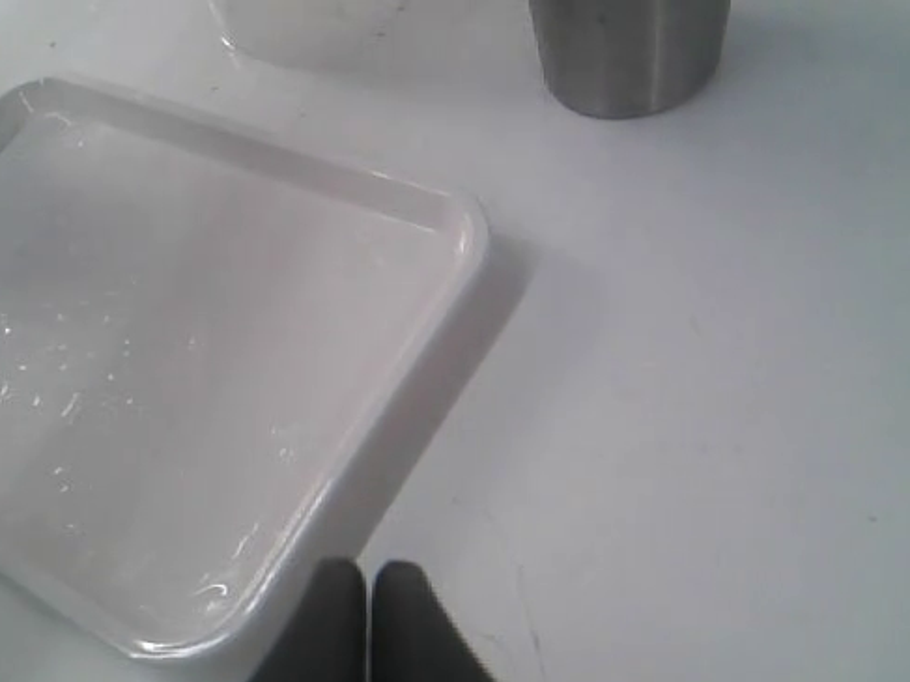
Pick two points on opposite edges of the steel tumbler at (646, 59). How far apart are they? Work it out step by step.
True span ≈ 5.9 cm
Endpoints: (539, 59), (718, 59)
Span in the image = 718 - 539 = 179 px
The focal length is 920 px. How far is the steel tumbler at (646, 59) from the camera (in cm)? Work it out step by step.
Depth = focal length × true span / span in the image = 920 × 5.9 / 179 = 30.3 cm
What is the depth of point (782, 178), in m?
0.294
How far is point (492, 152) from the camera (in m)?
0.332
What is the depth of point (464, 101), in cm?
34.9
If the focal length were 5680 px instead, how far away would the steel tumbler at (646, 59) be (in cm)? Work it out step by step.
Depth = focal length × true span / span in the image = 5680 × 5.9 / 179 = 187.2 cm
